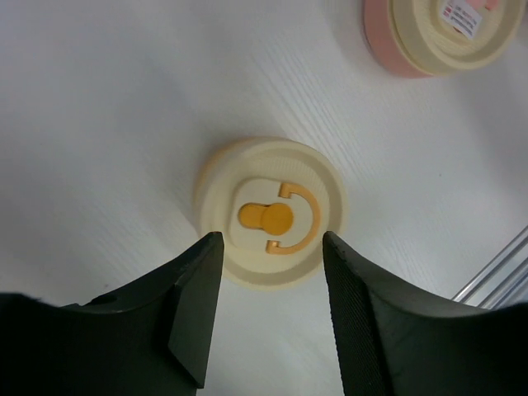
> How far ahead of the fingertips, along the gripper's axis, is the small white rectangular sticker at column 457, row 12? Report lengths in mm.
It's 184 mm.
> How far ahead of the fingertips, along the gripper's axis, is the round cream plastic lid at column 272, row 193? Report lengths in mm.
It's 70 mm.
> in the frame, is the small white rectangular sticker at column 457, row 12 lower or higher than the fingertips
The small white rectangular sticker at column 457, row 12 is higher in the frame.
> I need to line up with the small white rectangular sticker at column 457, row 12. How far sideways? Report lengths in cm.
Should be 14.1 cm to the right.
